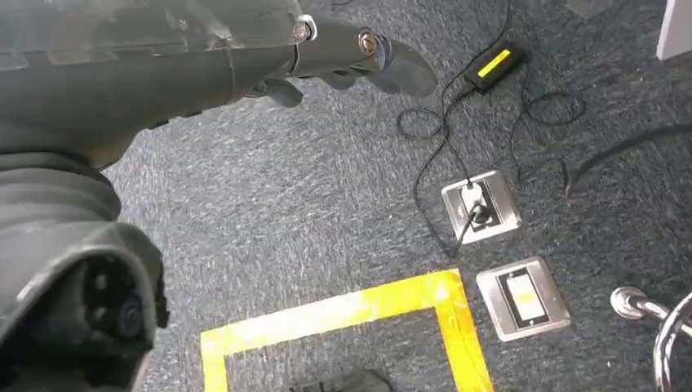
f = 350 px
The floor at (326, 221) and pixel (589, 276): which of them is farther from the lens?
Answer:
the floor at (326, 221)
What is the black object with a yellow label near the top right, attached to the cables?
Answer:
A power adapter
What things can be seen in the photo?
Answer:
Dark robot parts, black cables, a black power adapter, two metal floor outlet plates, yellow tape and some shiny metal legs are in view on a carpet.
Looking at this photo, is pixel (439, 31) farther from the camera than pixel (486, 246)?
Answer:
yes
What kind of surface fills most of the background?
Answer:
A dark grey carpeted floor
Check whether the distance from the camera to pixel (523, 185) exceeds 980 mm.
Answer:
no
